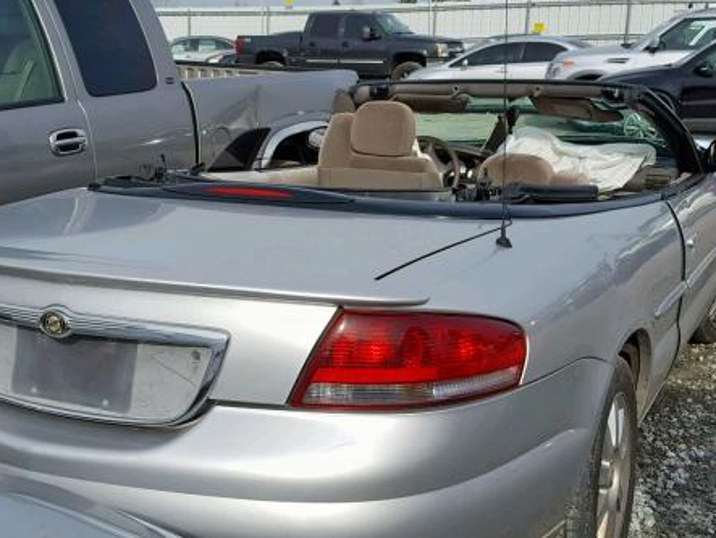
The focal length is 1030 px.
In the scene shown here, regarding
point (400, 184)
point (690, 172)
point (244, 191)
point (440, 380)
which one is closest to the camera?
point (440, 380)

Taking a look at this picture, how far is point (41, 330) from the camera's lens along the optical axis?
2.36 m

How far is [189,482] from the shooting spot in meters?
2.18

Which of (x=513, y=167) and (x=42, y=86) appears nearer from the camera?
(x=513, y=167)

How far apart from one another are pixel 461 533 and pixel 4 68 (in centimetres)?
329

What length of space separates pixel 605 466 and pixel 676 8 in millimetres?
32389

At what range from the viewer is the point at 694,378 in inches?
194

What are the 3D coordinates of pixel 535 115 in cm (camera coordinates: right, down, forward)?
(79, -68, 457)

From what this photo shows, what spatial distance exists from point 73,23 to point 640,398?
10.4 ft

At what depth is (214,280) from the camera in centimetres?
224

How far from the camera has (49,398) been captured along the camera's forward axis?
93.1 inches

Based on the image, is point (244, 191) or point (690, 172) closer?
point (244, 191)

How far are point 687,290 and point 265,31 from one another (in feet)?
117

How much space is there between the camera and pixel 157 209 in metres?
2.88

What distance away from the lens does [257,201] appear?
2.93m

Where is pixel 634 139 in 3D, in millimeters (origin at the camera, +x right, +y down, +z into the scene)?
(1248, -585, 4658)

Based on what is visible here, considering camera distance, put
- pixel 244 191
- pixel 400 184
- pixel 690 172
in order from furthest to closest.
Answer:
1. pixel 690 172
2. pixel 400 184
3. pixel 244 191

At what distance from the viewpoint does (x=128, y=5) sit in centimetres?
528

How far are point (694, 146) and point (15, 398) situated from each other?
3.07 m

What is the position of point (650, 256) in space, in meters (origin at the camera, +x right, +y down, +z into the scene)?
(0.90, -0.04, 3.20)

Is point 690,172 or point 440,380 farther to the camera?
point 690,172

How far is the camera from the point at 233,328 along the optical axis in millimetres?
2213

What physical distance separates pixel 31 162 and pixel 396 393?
2.80 m
